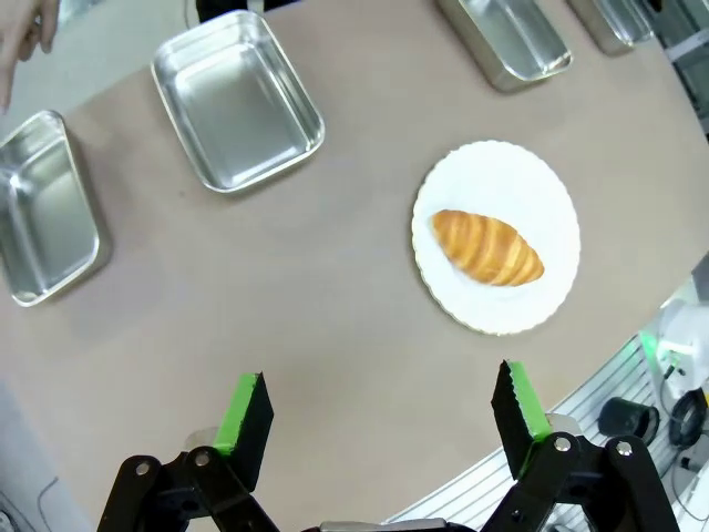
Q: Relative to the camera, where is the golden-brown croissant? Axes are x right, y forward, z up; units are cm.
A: (13.0, 39.9, 2.8)
